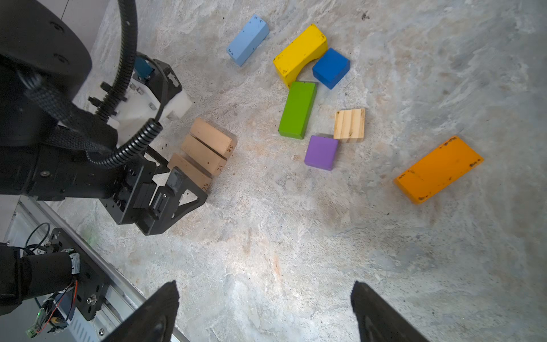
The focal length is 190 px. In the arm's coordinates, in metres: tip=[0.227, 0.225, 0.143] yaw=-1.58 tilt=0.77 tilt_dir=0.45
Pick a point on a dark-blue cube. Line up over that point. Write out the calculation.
Dark-blue cube: pixel (331, 67)
Going straight down, the gripper lands at: (307, 257)
Error right in the image ≈ 0.040 m
Error up in the image ≈ 0.196 m
Image right, in the arm's axes = (cos(yaw), sin(yaw)) = (cos(-1.58), sin(-1.58)) = (-0.009, -1.000)
Image up, in the arm's axes = (-sin(yaw), cos(yaw)) = (1.000, -0.009)
Move = error right · image right + error up · image up = 0.040 · (-0.009, -1.000) + 0.196 · (1.000, -0.009) = (0.196, -0.042) m
Target = tip + move = (0.227, 0.225) + (0.196, -0.042) = (0.423, 0.183) m
Distance to move = √(0.196² + (-0.042)²) = 0.200 m
Lined up before moving (within 0.02 m)? 0.200 ≥ 0.02, so no
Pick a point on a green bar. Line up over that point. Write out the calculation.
Green bar: pixel (300, 97)
Going straight down, the gripper lands at: (307, 257)
Error right in the image ≈ 0.003 m
Error up in the image ≈ 0.171 m
Image right, in the arm's axes = (cos(yaw), sin(yaw)) = (cos(-1.58), sin(-1.58)) = (-0.009, -1.000)
Image up, in the arm's axes = (-sin(yaw), cos(yaw)) = (1.000, -0.009)
Move = error right · image right + error up · image up = 0.003 · (-0.009, -1.000) + 0.171 · (1.000, -0.009) = (0.171, -0.005) m
Target = tip + move = (0.227, 0.225) + (0.171, -0.005) = (0.398, 0.220) m
Distance to move = √(0.171² + (-0.005)²) = 0.171 m
Lined up before moving (within 0.02 m)? 0.171 ≥ 0.02, so no
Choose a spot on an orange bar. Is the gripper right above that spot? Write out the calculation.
Orange bar: pixel (453, 158)
Going straight down, the gripper lands at: (307, 257)
Error right in the image ≈ 0.131 m
Error up in the image ≈ 0.085 m
Image right, in the arm's axes = (cos(yaw), sin(yaw)) = (cos(-1.58), sin(-1.58)) = (-0.009, -1.000)
Image up, in the arm's axes = (-sin(yaw), cos(yaw)) = (1.000, -0.009)
Move = error right · image right + error up · image up = 0.131 · (-0.009, -1.000) + 0.085 · (1.000, -0.009) = (0.084, -0.132) m
Target = tip + move = (0.227, 0.225) + (0.084, -0.132) = (0.311, 0.093) m
Distance to move = √(0.084² + (-0.132)²) = 0.156 m
Lined up (within 0.02 m)? 0.156 ≥ 0.02, so no
